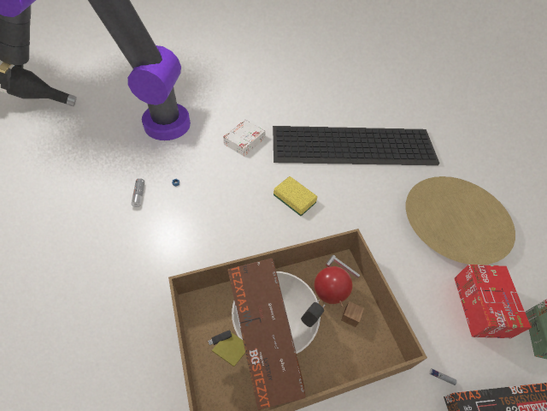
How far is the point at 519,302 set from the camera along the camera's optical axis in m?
0.667

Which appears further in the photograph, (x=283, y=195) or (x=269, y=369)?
(x=283, y=195)

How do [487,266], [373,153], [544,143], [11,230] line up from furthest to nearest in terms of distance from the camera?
1. [544,143]
2. [373,153]
3. [11,230]
4. [487,266]

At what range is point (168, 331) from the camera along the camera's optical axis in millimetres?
668

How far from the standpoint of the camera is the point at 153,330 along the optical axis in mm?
668

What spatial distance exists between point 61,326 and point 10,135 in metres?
0.576

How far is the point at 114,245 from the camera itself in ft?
2.523

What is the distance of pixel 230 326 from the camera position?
676 mm

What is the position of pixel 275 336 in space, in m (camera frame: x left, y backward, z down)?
(-0.003, -0.547, 0.199)

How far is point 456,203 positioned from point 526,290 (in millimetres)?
236

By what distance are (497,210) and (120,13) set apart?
37.01 inches

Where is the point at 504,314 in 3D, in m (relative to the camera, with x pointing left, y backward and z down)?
(-0.416, -0.652, 0.196)

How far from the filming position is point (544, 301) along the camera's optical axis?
0.673 metres

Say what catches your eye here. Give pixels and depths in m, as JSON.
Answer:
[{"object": "keyboard", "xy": [352, 145], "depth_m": 0.960}, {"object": "box", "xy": [491, 301], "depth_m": 0.665}, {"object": "cube", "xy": [352, 314], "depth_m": 0.670}, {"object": "plate", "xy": [460, 220], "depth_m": 0.847}]

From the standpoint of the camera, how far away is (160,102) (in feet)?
2.848

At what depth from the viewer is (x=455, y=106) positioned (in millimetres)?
1110

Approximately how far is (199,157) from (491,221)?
72.2 cm

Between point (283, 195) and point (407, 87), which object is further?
point (407, 87)
